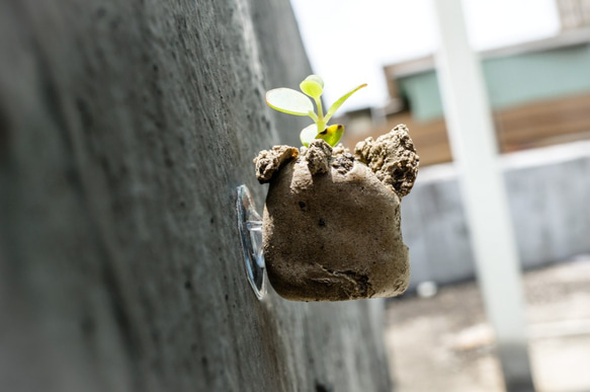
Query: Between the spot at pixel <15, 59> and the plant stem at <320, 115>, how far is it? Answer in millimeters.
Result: 125
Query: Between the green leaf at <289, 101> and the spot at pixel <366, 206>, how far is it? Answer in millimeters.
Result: 42
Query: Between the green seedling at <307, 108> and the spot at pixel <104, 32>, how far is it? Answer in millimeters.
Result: 88
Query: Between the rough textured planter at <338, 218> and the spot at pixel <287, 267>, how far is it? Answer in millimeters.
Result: 22
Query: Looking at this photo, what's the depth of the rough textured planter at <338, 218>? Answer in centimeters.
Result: 27.5
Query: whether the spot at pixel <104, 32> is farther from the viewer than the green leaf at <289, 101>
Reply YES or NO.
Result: NO.
